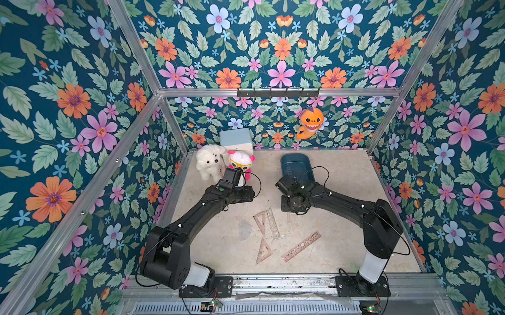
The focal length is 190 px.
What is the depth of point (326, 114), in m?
1.08
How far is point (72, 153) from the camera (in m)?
0.56
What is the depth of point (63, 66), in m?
0.54
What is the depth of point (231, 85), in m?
0.95
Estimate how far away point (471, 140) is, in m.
0.65
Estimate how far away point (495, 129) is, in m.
0.58
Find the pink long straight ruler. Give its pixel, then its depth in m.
(309, 240), 0.872 m
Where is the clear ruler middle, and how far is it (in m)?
(274, 230), 0.901 m
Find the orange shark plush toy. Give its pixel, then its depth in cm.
(311, 119), 98.4 cm
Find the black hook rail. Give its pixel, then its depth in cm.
(299, 93), 93.4 cm
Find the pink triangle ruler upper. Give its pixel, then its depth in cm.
(264, 213), 95.3 cm
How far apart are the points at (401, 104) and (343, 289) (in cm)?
91.4
